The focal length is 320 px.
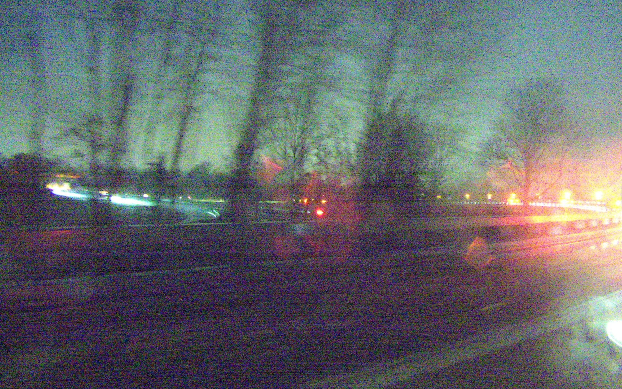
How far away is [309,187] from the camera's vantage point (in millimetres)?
26771

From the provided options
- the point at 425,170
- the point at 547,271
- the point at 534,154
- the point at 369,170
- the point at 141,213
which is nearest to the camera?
the point at 547,271

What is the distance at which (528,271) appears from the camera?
6.45m

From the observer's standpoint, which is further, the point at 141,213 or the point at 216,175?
the point at 216,175

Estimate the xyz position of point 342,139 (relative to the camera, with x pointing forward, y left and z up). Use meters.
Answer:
(20.93, -1.92, 3.62)

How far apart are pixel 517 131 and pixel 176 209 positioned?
2596 cm

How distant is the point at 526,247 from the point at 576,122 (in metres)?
25.4

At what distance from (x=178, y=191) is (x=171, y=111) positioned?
191cm

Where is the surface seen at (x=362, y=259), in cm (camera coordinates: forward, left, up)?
(1301, -201, -245)

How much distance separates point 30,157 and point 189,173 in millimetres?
10558

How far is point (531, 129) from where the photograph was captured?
2695cm

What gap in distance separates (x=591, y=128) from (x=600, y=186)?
131ft

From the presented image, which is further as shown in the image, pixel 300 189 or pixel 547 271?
pixel 300 189

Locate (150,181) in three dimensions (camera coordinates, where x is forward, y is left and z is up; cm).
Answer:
(1328, 679, 62)

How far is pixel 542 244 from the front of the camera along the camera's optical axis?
6.67 m

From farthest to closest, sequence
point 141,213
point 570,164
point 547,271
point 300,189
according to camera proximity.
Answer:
point 570,164 → point 300,189 → point 141,213 → point 547,271

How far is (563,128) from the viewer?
2475 centimetres

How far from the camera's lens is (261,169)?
38.4 ft

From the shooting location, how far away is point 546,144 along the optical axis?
23716 millimetres

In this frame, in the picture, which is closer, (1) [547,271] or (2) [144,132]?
(1) [547,271]

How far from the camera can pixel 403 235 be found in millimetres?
5109

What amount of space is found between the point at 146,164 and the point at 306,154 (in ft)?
38.2

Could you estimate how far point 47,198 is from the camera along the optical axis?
72.7 feet
